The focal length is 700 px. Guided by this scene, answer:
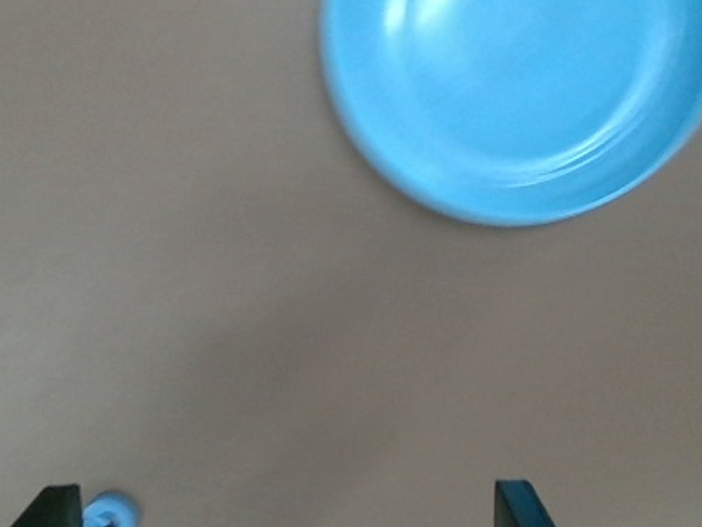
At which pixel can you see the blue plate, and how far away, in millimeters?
(533, 13), 353 millimeters

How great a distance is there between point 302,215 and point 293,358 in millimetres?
83

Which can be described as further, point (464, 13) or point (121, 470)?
point (121, 470)

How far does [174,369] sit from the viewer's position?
404 millimetres

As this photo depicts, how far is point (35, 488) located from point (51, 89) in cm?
23.9

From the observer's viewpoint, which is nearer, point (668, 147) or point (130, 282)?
point (668, 147)

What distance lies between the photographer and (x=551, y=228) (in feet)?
1.264

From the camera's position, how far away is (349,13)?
0.340 m

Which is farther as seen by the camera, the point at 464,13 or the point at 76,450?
the point at 76,450

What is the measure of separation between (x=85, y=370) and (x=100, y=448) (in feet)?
0.164

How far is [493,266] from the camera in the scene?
0.390 m

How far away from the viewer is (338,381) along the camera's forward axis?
0.407m

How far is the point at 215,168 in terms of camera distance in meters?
0.375

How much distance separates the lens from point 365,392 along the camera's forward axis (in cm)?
40.9

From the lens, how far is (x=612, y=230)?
0.386 metres

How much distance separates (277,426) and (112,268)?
0.433 ft

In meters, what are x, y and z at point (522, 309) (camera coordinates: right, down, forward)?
(0.096, 0.026, 0.397)

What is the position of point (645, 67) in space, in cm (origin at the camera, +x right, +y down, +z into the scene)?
(15.1, -10.1, 35.8)
